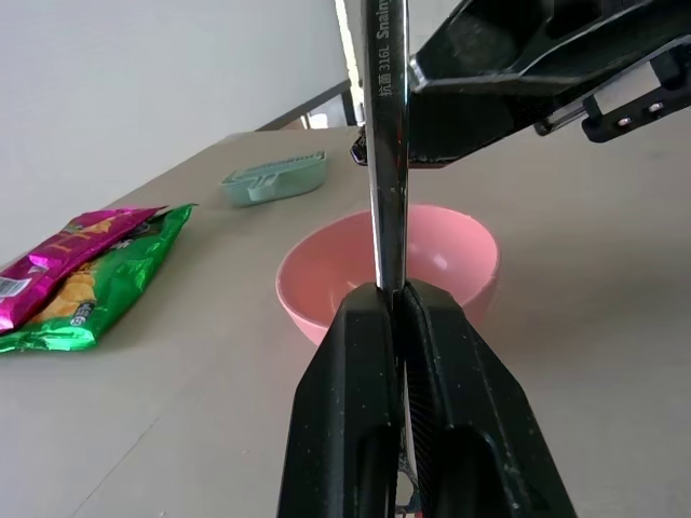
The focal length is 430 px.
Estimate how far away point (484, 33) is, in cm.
8.6
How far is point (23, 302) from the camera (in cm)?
34.2
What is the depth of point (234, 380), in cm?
27.0
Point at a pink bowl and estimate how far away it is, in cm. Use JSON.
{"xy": [451, 250], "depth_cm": 27.2}
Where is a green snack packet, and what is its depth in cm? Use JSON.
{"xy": [109, 283], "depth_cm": 36.1}
